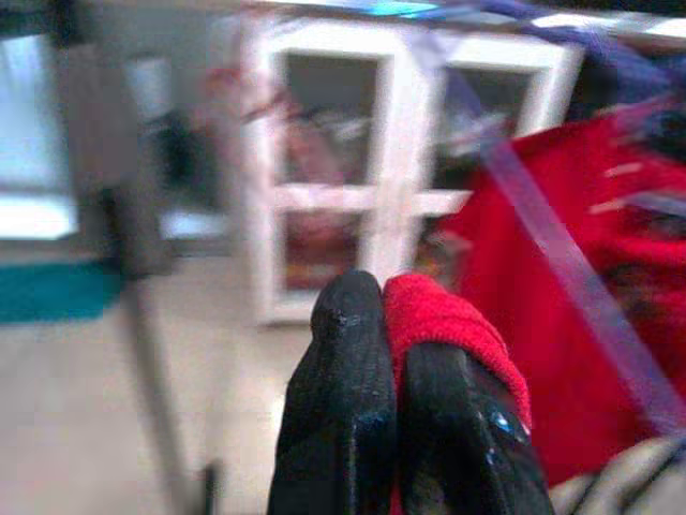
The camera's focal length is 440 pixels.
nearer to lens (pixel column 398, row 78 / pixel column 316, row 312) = pixel column 316, row 312
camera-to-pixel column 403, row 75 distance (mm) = 930
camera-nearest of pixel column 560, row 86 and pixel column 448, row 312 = pixel column 448, row 312
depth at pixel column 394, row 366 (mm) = 69
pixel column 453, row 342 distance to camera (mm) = 68
